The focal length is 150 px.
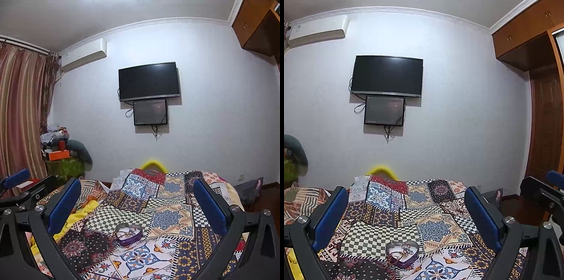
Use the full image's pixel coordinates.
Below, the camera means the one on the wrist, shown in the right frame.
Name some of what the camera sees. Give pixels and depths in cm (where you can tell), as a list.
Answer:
- wall TV (387, 75): 143.3 cm
- heart-shaped purple jewelry box (402, 253): 35.2 cm
- wooden wardrobe (549, 125)
- patchwork bedspread (431, 224): 54.6 cm

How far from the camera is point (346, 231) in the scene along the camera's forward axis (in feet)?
1.434

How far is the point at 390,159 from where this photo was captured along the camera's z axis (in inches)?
62.38

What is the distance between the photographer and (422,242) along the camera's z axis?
0.433m

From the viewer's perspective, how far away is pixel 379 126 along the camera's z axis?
1527 millimetres

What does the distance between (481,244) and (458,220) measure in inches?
7.61

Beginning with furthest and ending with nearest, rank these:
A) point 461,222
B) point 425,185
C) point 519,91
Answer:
1. point 519,91
2. point 425,185
3. point 461,222

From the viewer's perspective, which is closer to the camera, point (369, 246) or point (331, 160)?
point (369, 246)

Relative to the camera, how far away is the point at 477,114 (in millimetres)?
1752

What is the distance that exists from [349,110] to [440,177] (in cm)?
126.7

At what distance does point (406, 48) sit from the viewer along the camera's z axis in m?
1.508

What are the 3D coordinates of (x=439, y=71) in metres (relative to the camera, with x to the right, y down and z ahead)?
(0.197, -0.783, 1.613)

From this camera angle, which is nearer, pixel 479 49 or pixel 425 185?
pixel 425 185

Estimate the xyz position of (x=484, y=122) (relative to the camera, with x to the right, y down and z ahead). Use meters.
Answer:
(0.760, -0.220, 1.785)

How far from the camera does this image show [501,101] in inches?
71.79

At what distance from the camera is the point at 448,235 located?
44.9 cm

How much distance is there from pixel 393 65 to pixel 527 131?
209.7cm

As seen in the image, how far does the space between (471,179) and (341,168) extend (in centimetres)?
156.6
